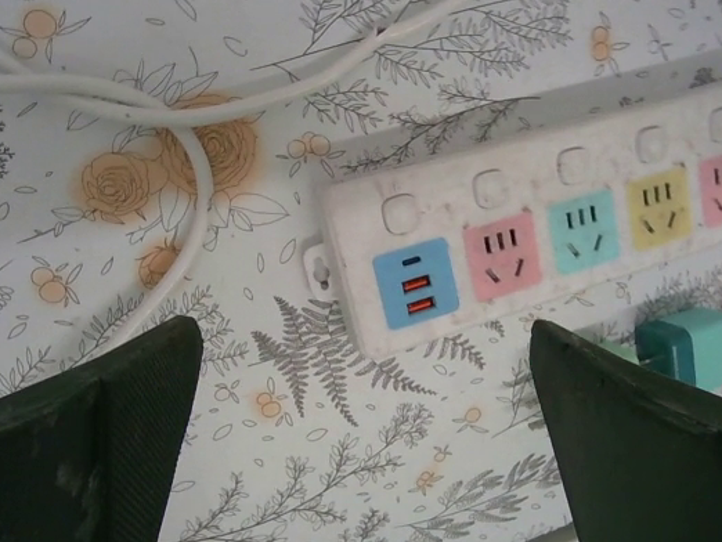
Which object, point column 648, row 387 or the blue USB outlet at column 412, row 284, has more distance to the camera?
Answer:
the blue USB outlet at column 412, row 284
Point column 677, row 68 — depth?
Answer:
approximately 0.281 meters
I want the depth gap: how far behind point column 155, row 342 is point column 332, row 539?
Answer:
approximately 0.161 meters
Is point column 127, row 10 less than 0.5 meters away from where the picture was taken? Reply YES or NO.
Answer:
YES
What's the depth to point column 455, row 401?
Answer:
approximately 0.285 meters
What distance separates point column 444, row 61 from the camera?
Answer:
approximately 0.250 meters
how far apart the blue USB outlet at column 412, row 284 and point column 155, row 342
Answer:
approximately 0.134 meters
